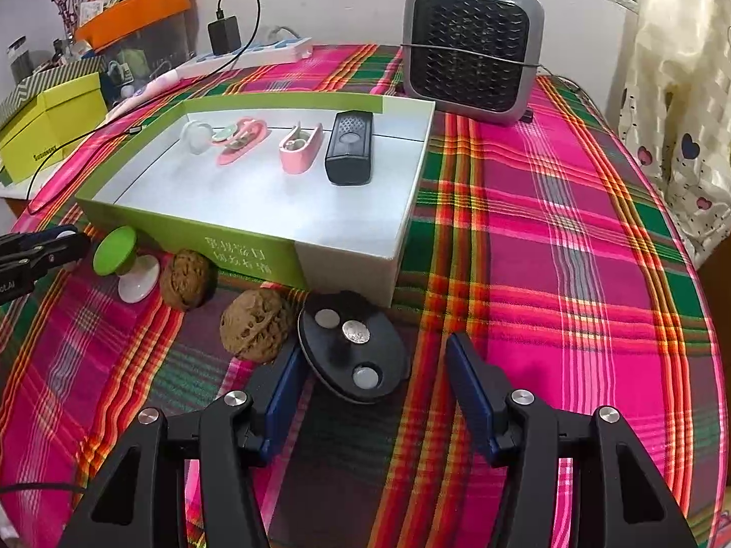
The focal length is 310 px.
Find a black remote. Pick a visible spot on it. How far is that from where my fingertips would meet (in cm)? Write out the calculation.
Where the fingertips would meet: at (377, 345), depth ≈ 12.9 cm
Black remote: at (347, 163), depth ≈ 17.3 cm
Ahead = object depth - fingertip depth = 17.3 - 12.9 = 4.4 cm
Right of the fingertips ≈ -1.7 cm
Down from the fingertips ≈ -9.2 cm
Total distance = √(ahead² + right² + down²) = √(4.4² + (-1.7)² + (-9.2)²) = 10.3 cm
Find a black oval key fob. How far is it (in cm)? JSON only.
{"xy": [350, 343], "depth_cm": 10.2}
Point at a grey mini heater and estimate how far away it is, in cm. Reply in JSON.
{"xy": [482, 20], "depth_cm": 17.4}
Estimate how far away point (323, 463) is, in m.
0.10
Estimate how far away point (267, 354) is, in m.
0.11
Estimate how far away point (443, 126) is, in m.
0.24
